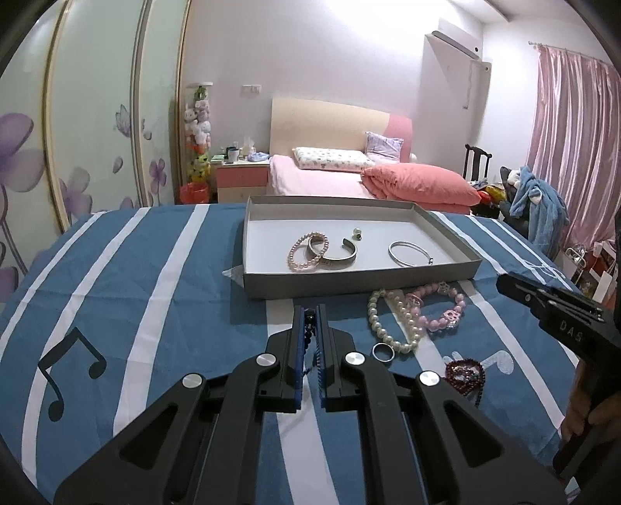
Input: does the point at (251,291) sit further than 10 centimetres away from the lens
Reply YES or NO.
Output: YES
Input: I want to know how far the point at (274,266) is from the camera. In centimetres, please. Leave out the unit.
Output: 28.9
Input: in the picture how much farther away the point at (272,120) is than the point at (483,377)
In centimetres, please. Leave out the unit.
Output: 176.9
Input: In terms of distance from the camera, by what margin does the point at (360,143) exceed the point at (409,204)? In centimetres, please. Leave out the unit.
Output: 173.4
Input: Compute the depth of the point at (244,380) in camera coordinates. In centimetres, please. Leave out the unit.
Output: 6.2
